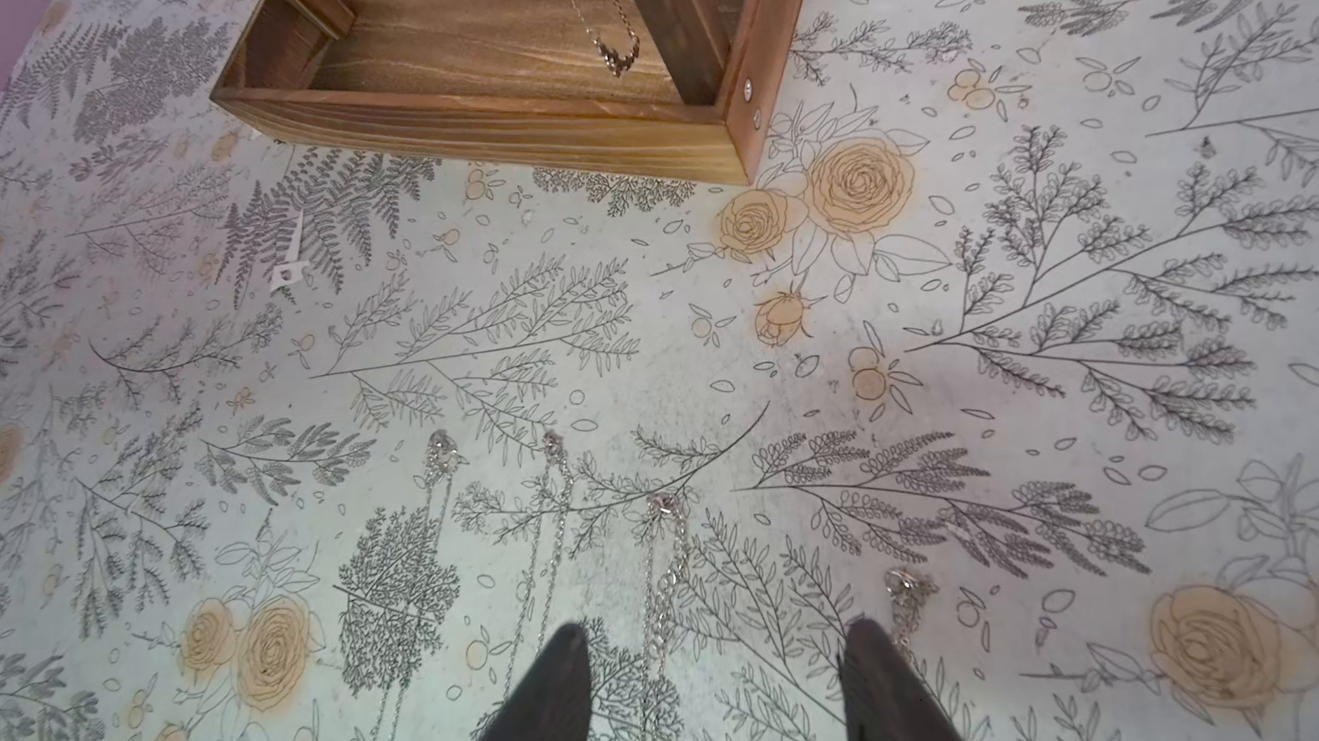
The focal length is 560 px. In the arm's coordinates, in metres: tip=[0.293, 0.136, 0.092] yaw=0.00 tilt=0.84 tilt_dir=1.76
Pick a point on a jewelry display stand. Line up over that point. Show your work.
Jewelry display stand: at (414, 42)
Spot straight below the gripper: (767, 621)
Offset right in the image ≈ -0.185 m
Offset up in the image ≈ 0.259 m
Image right, in the arm's axes = (cos(yaw), sin(yaw)) = (cos(0.00), sin(0.00)) = (1.000, 0.000)
Image up, in the arm's axes = (-sin(yaw), cos(yaw)) = (0.000, 1.000)
Move = offset right × image right + offset up × image up = -0.185 × (1.000, 0.000) + 0.259 × (0.000, 1.000) = (-0.185, 0.259) m
New position = tip + move = (0.293, 0.136) + (-0.185, 0.259) = (0.108, 0.395) m
Distance to move = √((-0.185)² + 0.259²) = 0.318 m
Already lined up (within 0.02 m)? 0.318 ≥ 0.02, so no
